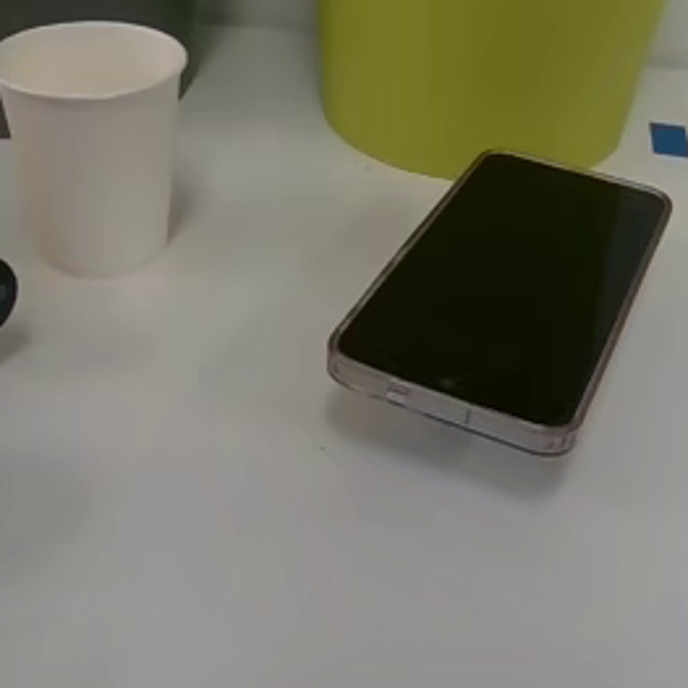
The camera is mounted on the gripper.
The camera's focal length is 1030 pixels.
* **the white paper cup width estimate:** 6 cm
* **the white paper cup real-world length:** 10 cm
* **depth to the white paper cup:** 36 cm
